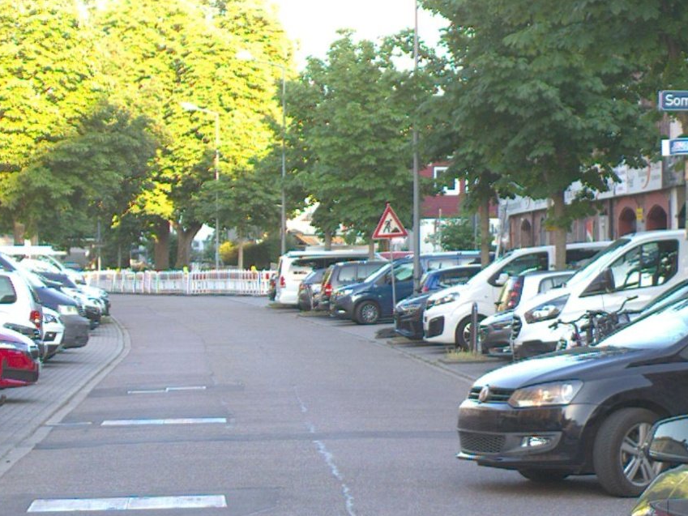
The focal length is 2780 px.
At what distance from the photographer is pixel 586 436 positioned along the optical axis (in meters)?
18.1

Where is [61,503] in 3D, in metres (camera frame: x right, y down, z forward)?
(-1.88, 1.62, 18.44)

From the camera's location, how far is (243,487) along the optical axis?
19372 mm

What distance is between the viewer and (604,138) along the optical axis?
147 feet

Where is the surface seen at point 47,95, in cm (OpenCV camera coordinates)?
(-818, -443, 7658)

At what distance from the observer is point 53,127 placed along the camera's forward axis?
77.4 metres

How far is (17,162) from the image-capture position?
7764 cm

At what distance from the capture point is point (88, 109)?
77711mm

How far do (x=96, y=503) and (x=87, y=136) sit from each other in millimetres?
59281

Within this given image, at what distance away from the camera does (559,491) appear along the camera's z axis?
18.8 metres

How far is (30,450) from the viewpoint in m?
23.8

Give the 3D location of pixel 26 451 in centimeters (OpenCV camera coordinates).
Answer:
(-272, 165, 2376)

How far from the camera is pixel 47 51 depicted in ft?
257

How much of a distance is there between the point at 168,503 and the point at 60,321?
66.7 feet
